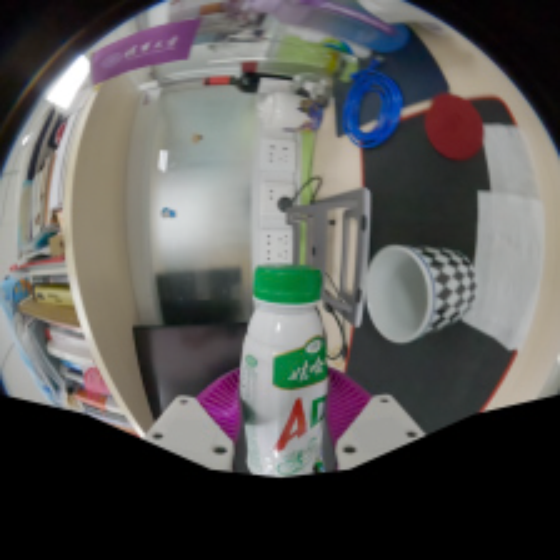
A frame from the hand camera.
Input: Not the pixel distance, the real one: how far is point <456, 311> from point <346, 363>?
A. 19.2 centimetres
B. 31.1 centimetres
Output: B
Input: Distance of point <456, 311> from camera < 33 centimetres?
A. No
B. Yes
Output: B
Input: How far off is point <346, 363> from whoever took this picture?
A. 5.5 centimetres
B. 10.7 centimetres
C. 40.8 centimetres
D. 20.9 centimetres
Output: C
